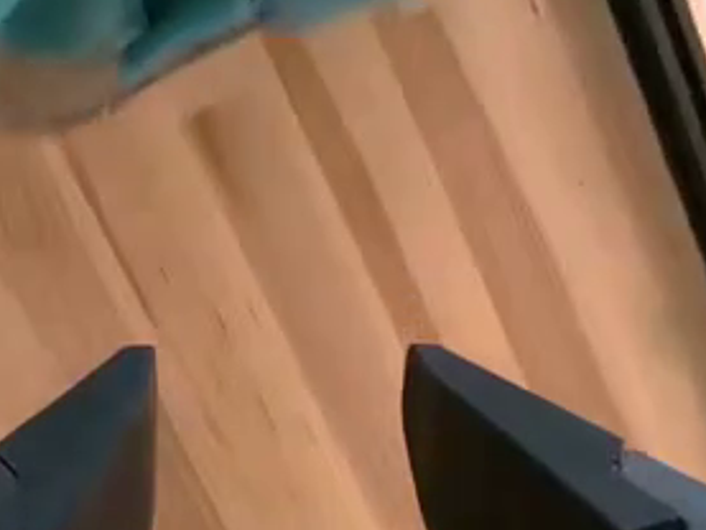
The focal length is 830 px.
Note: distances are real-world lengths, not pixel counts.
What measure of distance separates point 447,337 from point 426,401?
0.27m

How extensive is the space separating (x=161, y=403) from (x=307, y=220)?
0.10 m

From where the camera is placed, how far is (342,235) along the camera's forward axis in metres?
0.35

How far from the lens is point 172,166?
0.32m

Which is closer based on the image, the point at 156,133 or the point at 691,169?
the point at 156,133

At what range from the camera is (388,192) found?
0.35 metres

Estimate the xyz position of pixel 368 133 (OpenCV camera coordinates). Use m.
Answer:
(0.005, -0.054, 0.344)

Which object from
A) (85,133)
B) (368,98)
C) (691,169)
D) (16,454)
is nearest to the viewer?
(16,454)

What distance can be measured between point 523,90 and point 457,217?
60 mm

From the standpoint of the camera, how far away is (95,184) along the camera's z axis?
1.030ft

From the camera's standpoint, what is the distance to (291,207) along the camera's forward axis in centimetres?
34.0

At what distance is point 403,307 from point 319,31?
12.0cm

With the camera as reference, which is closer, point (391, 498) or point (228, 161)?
point (228, 161)

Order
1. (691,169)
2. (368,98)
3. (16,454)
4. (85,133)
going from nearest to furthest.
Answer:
(16,454), (85,133), (368,98), (691,169)

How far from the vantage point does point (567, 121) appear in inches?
14.55

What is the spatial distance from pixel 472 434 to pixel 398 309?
27.4 cm

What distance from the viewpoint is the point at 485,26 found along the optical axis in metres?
0.35

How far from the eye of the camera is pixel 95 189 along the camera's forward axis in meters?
0.31

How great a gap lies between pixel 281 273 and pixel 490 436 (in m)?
0.26

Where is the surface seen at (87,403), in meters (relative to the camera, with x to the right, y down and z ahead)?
(-0.027, 0.014, 0.083)

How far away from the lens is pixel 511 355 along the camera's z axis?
38.0 centimetres

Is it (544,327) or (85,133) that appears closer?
(85,133)

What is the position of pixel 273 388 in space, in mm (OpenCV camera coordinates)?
(-34, 52, 350)
